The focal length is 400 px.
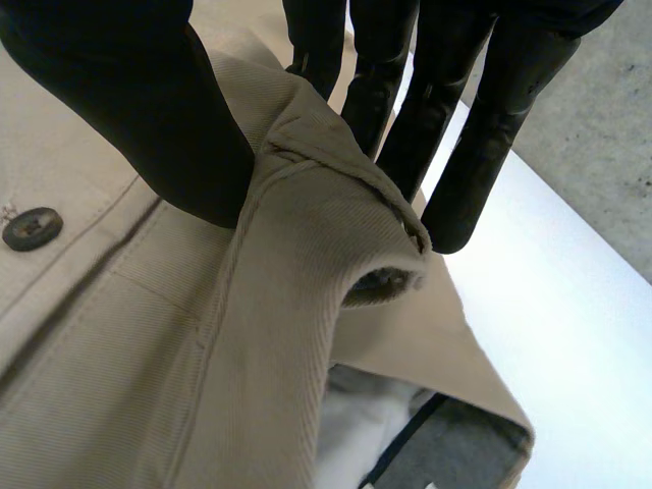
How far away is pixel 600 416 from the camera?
36.0 centimetres

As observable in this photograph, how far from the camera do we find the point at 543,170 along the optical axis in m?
0.547

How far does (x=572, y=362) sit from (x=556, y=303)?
64mm

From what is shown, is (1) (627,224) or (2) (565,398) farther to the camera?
(1) (627,224)

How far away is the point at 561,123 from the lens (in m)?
0.520

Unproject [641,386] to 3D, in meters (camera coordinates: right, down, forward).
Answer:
(0.314, 0.143, 0.391)

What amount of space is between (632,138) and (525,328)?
280mm

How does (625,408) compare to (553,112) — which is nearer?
(625,408)

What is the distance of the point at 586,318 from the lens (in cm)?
42.2

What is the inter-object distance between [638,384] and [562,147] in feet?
0.974

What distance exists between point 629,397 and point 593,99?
346mm

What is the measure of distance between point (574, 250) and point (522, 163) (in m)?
0.143

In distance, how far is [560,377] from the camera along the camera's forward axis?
37.1 centimetres

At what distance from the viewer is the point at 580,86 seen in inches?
19.56

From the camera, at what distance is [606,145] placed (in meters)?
0.491

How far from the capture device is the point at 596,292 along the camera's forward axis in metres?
0.448

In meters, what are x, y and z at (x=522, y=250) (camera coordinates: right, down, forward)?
(0.226, 0.010, 0.452)

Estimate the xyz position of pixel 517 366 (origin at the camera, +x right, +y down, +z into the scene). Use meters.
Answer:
(0.177, 0.114, 0.364)

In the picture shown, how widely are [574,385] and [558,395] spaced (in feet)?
0.080

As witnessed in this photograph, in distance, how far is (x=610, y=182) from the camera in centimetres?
49.6
